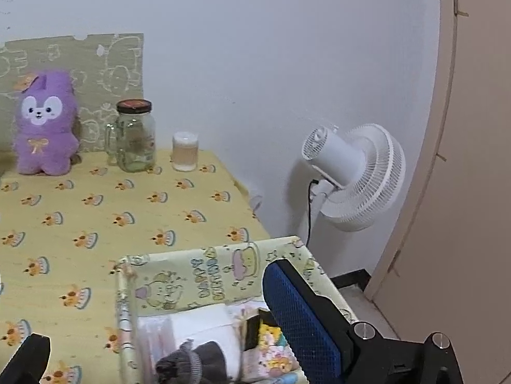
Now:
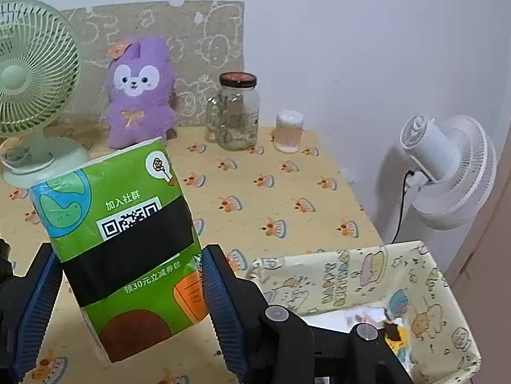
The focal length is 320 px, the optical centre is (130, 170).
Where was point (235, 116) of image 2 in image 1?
[134, 140]
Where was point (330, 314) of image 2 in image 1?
[211, 307]
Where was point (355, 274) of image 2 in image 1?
[227, 269]
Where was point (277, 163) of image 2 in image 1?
[172, 181]
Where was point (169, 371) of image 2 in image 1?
[63, 362]
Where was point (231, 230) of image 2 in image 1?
[122, 241]
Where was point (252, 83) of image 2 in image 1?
[147, 109]
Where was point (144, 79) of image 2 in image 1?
[48, 109]
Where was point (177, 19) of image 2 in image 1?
[81, 53]
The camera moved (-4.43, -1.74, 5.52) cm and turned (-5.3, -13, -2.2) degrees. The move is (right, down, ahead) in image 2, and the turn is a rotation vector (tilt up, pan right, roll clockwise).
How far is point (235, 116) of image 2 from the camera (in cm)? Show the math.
Same point in image 1: (134, 140)
Lens distortion: too large to triangulate
Depth ≈ 56.1 cm
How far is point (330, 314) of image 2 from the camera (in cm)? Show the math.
Same point in image 1: (211, 307)
Lens distortion: too large to triangulate
Depth ≈ 24.0 cm
